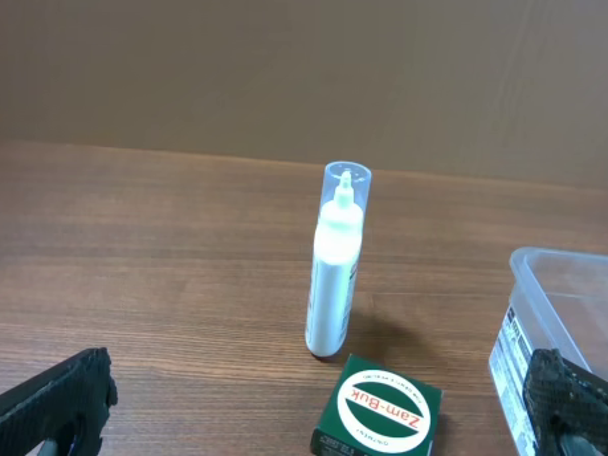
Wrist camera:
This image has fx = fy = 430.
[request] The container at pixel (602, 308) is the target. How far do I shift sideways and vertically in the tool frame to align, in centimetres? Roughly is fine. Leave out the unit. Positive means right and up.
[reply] (20, -12)
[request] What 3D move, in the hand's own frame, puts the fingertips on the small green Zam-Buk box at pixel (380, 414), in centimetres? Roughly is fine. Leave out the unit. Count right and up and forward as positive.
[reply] (4, -14, 11)
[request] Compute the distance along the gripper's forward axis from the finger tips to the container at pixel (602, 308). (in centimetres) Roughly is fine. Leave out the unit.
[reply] 18
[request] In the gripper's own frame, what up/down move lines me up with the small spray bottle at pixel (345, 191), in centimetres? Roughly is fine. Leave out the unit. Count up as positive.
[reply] -3
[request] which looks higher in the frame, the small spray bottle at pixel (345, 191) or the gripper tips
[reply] The small spray bottle at pixel (345, 191).
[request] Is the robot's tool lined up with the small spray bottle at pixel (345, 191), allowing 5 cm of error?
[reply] Yes.
